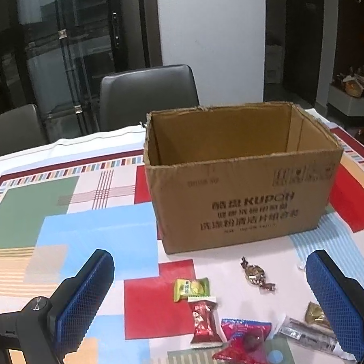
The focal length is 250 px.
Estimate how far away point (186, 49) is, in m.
1.219
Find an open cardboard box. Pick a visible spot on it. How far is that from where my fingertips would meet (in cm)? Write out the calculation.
Where the fingertips would meet: at (209, 247), depth ≈ 13.1 cm
Open cardboard box: at (241, 199), depth ≈ 28.6 cm
Ahead = object depth − fingertip depth = 28.6 − 13.1 = 15.5 cm
Right of the fingertips ≈ 3.7 cm
Down from the fingertips ≈ -1.5 cm
Straight-line distance = √(ahead² + right² + down²) = √(15.5² + 3.7² + (-1.5)²) = 16.0 cm
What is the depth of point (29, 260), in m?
0.316
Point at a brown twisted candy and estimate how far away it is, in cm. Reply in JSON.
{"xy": [256, 274], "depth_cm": 28.8}
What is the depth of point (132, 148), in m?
0.584
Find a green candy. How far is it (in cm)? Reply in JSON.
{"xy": [191, 288], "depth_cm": 28.2}
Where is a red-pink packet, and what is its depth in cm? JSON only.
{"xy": [245, 343], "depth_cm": 20.7}
